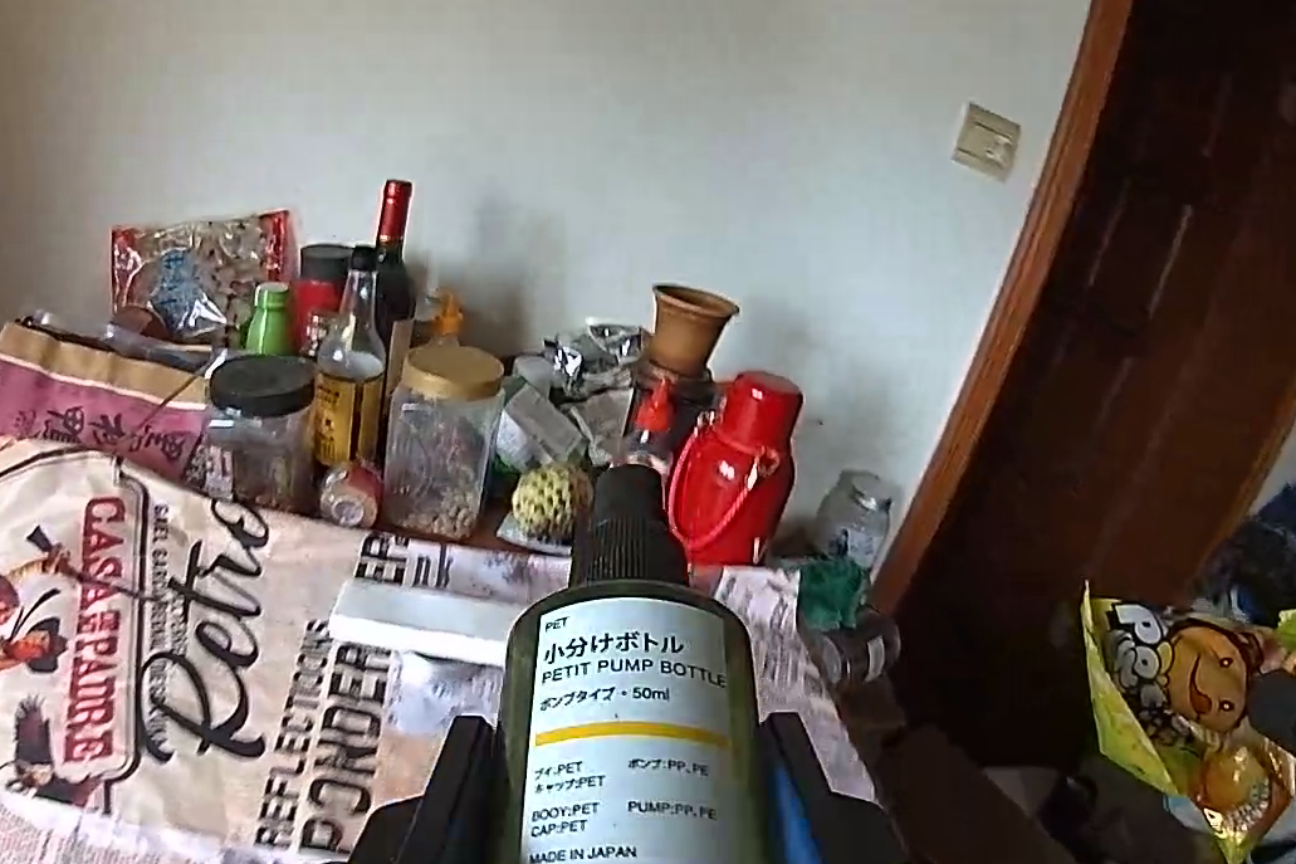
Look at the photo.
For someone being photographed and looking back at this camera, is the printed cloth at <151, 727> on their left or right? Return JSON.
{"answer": "right"}
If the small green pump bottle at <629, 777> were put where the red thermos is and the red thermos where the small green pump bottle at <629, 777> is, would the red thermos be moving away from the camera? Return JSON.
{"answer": "no"}
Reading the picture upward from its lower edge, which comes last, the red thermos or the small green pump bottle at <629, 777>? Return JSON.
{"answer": "the red thermos"}
